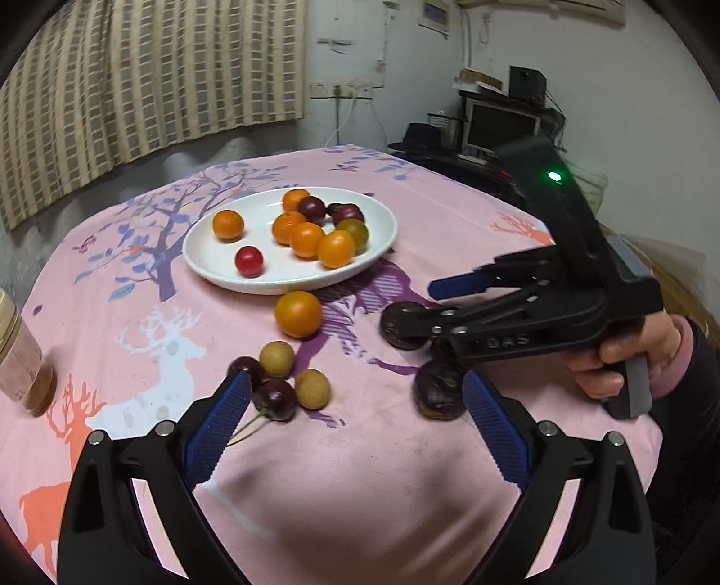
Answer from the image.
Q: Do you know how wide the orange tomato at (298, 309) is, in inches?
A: 1.5
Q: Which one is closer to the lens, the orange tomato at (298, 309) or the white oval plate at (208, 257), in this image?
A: orange tomato
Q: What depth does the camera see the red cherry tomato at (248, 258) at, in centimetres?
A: 25.6
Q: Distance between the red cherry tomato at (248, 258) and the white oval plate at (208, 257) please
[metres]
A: 0.076
